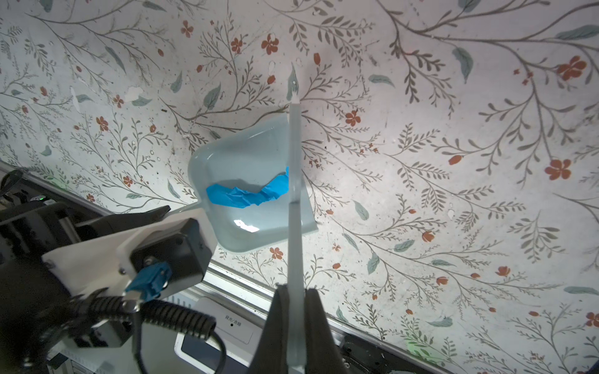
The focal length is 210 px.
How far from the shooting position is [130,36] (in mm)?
236

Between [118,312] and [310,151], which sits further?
[310,151]

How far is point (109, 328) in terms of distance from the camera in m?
0.146

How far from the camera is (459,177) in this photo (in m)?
0.201

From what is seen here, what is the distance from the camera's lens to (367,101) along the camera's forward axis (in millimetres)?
200

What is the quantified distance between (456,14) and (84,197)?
525mm

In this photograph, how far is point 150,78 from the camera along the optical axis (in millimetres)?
246

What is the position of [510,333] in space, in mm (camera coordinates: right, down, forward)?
(242, 161, 237)

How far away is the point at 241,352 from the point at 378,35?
0.388 m

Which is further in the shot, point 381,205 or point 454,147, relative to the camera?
point 381,205

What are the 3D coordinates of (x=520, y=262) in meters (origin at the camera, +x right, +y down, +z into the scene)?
(0.226, 0.076, 0.211)

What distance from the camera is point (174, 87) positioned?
0.243 meters

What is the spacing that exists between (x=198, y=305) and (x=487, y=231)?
0.384 metres

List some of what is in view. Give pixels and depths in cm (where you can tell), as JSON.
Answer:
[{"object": "dustpan", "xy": [246, 152], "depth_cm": 24.3}, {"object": "vine-printed table", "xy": [454, 129], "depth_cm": 19.0}, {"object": "thin pale blade", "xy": [294, 162]}, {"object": "blue scrap", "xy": [250, 195], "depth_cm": 24.8}]

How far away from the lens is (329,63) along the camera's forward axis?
198 millimetres

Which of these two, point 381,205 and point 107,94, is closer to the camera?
point 381,205

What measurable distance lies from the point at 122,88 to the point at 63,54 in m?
0.090

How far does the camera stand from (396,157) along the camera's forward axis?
209 mm
